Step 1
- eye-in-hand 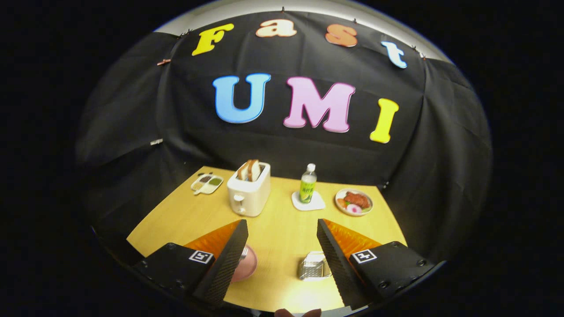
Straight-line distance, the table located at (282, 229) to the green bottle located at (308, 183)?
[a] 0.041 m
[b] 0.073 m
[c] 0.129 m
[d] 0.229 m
d
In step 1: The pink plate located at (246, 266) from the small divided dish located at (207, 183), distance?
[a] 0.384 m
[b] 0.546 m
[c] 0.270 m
b
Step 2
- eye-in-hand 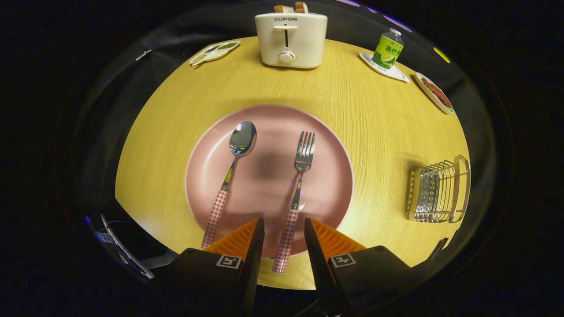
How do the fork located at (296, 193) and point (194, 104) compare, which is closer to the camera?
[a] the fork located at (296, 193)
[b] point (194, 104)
a
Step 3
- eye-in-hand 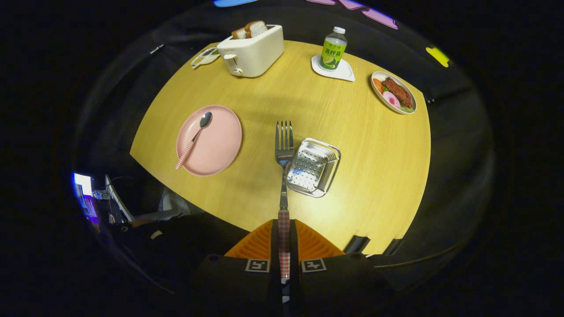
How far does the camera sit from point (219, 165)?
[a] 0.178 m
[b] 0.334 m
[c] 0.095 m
b
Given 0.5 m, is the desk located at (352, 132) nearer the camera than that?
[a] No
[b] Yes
b
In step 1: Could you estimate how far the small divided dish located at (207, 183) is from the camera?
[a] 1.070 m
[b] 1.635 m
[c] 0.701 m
c
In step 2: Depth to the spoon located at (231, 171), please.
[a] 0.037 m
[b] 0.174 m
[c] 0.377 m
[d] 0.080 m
b
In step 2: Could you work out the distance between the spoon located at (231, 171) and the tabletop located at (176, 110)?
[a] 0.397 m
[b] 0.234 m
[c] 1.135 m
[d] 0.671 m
b
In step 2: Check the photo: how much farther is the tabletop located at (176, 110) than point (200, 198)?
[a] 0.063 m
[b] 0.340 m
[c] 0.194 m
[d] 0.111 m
a
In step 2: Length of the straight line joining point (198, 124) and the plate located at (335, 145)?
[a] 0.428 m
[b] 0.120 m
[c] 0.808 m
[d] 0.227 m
d
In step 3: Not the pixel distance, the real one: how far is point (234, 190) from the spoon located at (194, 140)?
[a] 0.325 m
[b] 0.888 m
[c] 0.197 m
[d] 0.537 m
c
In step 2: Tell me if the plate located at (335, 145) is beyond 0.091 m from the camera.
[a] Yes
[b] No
a
